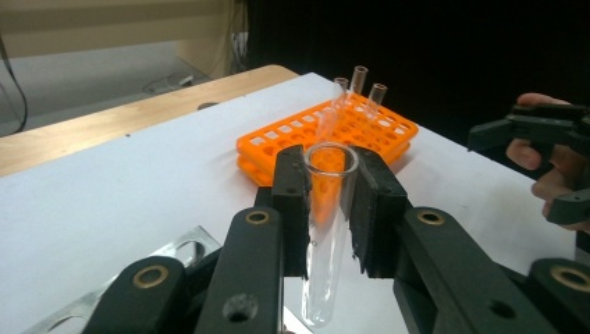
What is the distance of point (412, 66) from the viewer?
1.073 m

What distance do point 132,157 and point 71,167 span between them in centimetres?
6.0

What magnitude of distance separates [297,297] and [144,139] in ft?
0.886

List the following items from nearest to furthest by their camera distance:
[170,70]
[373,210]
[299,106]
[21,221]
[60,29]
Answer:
[373,210] → [21,221] → [299,106] → [60,29] → [170,70]

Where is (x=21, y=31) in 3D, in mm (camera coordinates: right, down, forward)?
(-1035, -515, 1139)

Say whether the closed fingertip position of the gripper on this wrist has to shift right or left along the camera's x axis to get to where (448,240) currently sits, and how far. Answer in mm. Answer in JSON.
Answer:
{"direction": "right", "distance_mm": 23}

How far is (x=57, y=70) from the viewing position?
5.707 feet

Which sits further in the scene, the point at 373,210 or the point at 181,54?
the point at 181,54

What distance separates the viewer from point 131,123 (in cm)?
43.3

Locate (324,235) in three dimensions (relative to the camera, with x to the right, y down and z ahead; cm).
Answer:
(0.9, 2.1, 9.3)

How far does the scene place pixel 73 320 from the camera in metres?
0.213

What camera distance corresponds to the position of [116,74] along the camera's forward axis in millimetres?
1824

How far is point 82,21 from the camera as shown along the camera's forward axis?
1.260 m

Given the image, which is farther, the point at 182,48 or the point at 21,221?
the point at 182,48

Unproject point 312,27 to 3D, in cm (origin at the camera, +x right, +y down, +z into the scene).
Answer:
(7.8, -61.3, 132.0)

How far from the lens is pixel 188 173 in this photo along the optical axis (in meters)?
0.348

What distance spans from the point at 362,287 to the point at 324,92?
390mm

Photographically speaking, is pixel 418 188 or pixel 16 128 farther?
pixel 16 128

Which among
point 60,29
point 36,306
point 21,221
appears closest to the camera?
point 36,306

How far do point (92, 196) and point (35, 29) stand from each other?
1310 mm

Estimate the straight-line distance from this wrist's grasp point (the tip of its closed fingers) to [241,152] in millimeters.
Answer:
228

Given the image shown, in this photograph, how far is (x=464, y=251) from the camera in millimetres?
61

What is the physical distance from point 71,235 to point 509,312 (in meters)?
0.317

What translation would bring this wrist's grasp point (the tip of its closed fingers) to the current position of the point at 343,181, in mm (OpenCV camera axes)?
(4, 2, -26)

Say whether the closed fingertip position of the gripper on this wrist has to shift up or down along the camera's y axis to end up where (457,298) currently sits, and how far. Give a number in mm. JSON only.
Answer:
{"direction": "down", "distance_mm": 20}

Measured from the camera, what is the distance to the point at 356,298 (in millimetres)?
265

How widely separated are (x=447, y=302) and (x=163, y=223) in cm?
28.4
